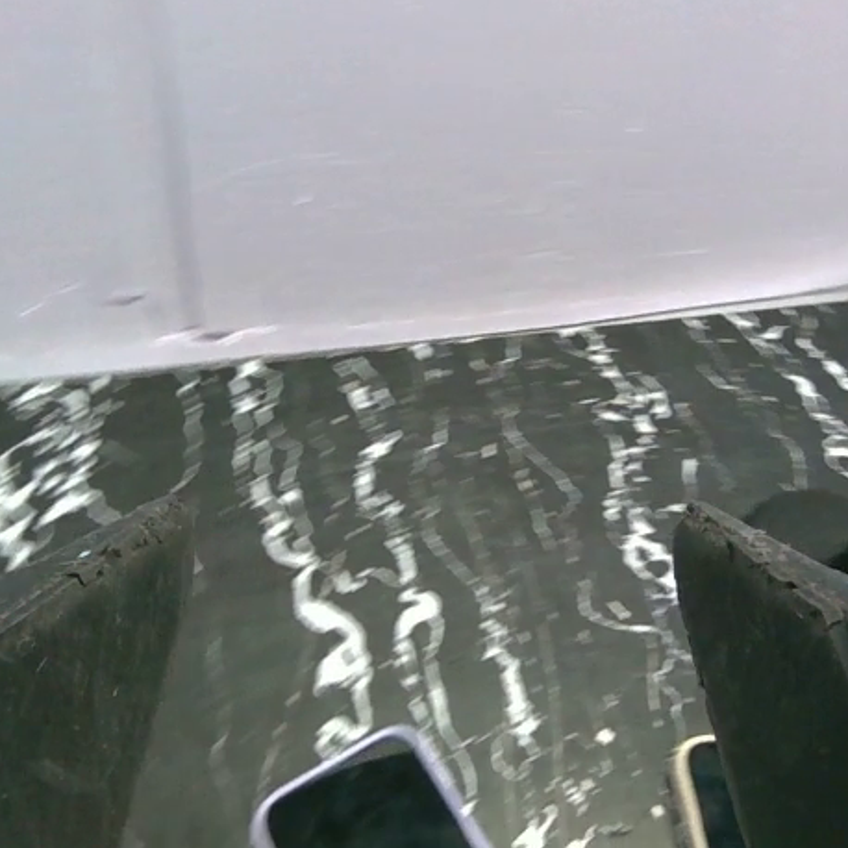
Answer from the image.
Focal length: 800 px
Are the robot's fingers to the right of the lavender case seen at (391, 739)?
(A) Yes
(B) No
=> (A)
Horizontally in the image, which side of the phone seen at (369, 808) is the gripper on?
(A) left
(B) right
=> (B)
